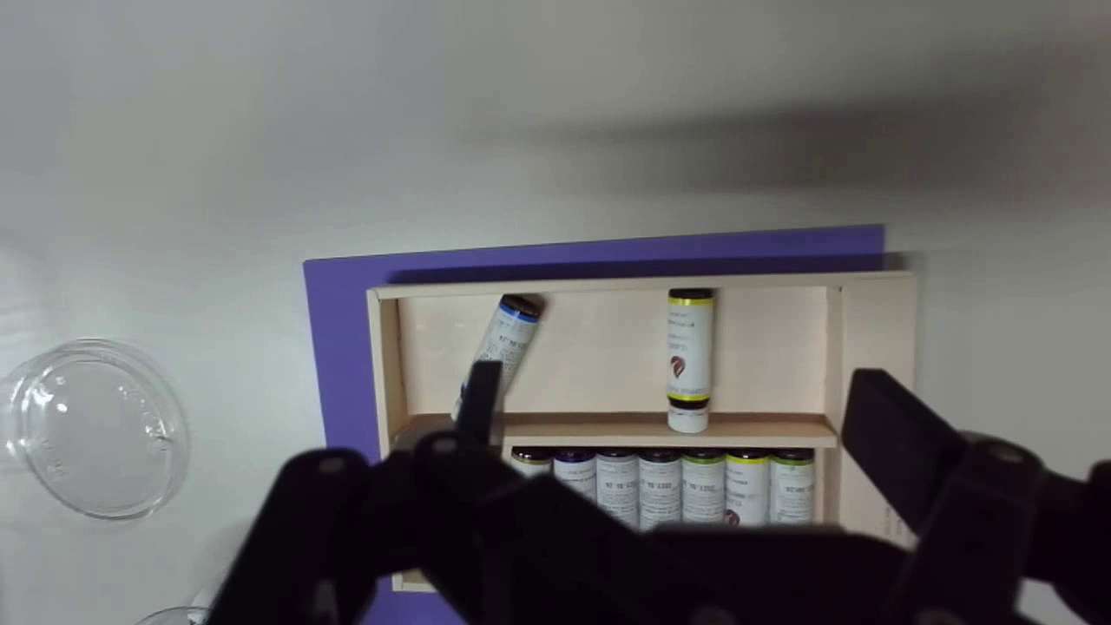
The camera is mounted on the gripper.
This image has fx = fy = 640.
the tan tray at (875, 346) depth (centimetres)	33
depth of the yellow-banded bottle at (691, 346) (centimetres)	34
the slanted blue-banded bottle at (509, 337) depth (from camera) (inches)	14
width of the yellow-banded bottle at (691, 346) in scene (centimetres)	2
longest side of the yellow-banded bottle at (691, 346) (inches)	3
